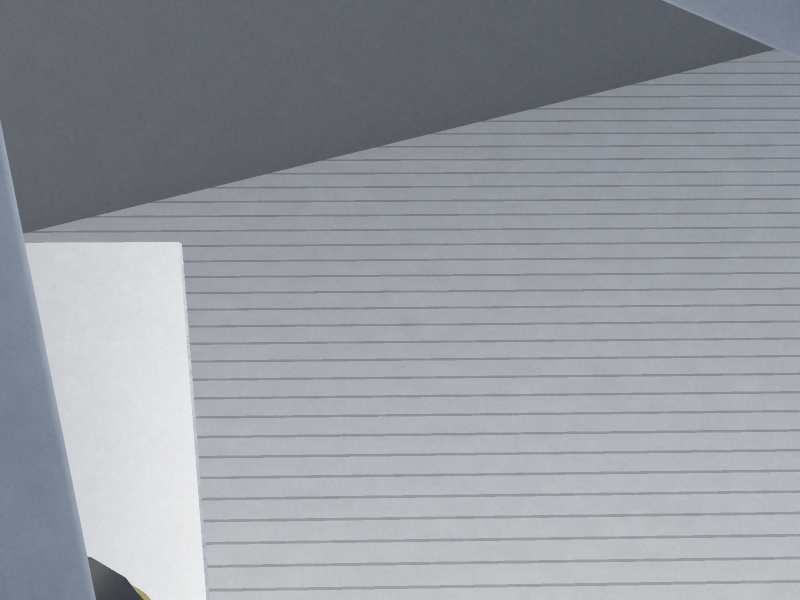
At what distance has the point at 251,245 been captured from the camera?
15.063ft

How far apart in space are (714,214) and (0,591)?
3435 millimetres

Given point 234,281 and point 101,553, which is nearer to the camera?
point 101,553

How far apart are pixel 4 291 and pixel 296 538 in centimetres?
243.3

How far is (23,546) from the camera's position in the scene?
1367 mm

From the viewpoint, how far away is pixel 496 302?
442.3cm

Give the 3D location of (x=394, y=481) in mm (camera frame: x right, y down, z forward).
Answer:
(-6, 204, 3905)

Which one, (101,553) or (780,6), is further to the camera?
(101,553)

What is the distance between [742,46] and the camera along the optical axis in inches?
213.03

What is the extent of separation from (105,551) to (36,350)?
518 millimetres

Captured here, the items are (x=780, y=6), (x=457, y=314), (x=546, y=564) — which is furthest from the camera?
(x=457, y=314)

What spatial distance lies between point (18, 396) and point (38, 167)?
128.55 inches

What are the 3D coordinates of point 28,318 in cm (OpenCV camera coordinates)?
(-14.4, 0.7, 135.3)

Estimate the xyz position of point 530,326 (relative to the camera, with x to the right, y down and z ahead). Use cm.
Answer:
(16.3, 3.3, 434.9)

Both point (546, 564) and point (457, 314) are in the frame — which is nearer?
point (546, 564)

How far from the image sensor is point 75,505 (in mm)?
1390

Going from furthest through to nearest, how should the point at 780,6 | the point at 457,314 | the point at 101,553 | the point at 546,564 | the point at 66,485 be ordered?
the point at 457,314 > the point at 546,564 > the point at 101,553 > the point at 66,485 > the point at 780,6

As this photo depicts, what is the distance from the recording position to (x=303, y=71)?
484.3 centimetres

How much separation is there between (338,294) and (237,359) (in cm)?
25.4

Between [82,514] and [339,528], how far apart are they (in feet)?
6.192

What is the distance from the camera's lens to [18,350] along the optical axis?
1.350m

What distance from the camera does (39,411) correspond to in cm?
136.2

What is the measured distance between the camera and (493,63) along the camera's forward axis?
5.075 metres
